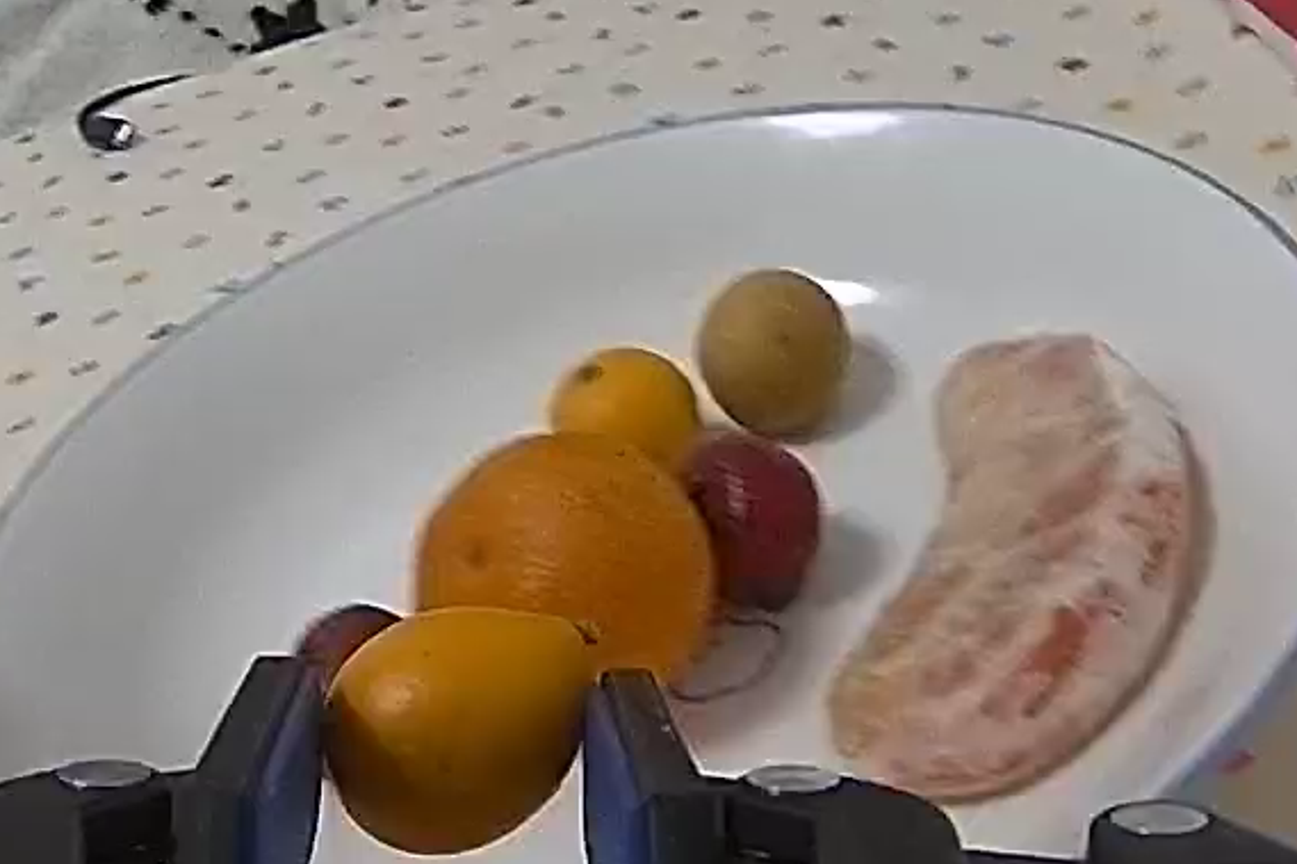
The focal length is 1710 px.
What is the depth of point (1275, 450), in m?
0.204
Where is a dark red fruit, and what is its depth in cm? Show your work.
Location: (751, 493)
Edge pixels: (732, 433), (789, 599)
Size in pixels = √((789 − 732)² + (599 − 433)²) = 176 px
True size ≈ 2.5 cm
Depth = focal length × true size ÷ size in pixels = 1710 × 2.5 ÷ 176 = 24.3 cm
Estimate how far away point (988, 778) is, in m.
0.194
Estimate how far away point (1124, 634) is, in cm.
19.7
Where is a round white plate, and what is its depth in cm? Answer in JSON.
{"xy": [256, 482], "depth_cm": 29.3}
